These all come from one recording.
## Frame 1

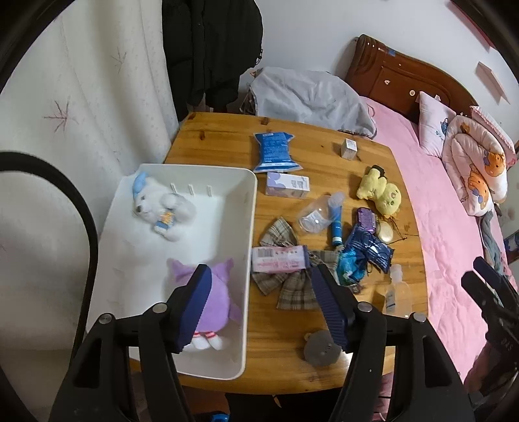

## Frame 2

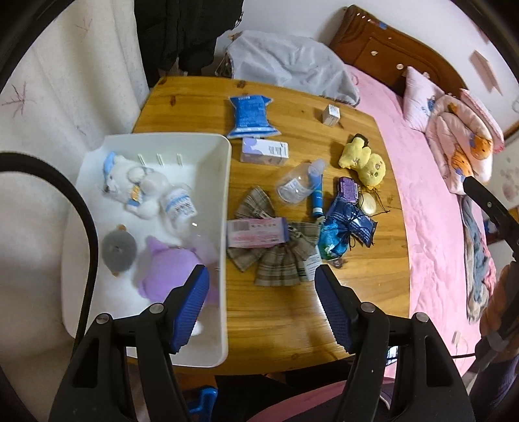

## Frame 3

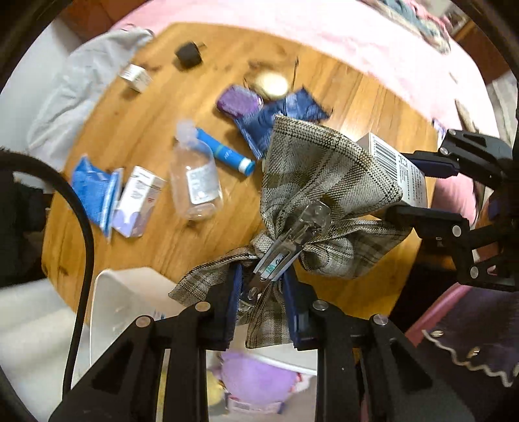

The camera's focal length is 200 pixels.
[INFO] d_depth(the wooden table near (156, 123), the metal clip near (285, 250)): 151 millimetres.
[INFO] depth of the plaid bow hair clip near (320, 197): 91 millimetres.
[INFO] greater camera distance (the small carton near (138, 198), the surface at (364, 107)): The surface at (364, 107).
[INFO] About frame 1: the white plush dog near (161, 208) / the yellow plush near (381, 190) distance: 437 millimetres.
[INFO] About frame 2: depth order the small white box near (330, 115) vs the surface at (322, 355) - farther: The small white box near (330, 115).
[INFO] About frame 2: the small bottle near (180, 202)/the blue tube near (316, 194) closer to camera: The small bottle.
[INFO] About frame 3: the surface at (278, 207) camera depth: 98 millimetres.
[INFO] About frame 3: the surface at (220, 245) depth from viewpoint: 241 millimetres.
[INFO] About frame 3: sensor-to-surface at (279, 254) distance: 98 millimetres.
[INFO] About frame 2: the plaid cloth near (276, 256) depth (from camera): 302 millimetres.
